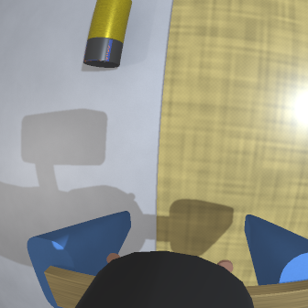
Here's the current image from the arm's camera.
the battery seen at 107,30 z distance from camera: 128 millimeters.
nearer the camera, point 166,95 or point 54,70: Point 166,95.
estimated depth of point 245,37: 127 millimeters.
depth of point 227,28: 129 millimeters.
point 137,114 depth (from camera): 157 millimeters.
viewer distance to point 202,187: 151 millimeters.
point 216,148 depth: 144 millimeters.
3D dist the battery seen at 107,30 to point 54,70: 68 millimeters.
